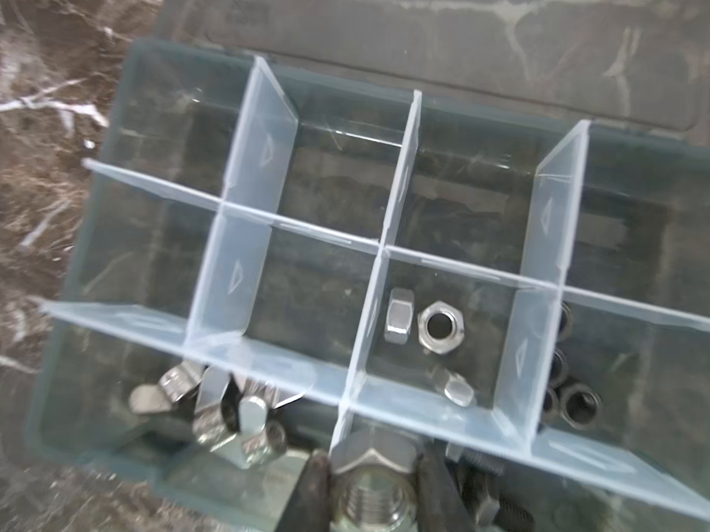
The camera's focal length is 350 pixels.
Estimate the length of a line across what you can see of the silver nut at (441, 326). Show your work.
Actual size ~ 2.4 cm
Opposite edges: (430, 350), (451, 306)
Size in the image = sqrt((451 - 430)**2 + (350 - 306)**2) = 49 px
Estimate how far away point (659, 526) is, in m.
0.154
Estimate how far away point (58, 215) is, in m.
0.229
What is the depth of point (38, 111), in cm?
23.6
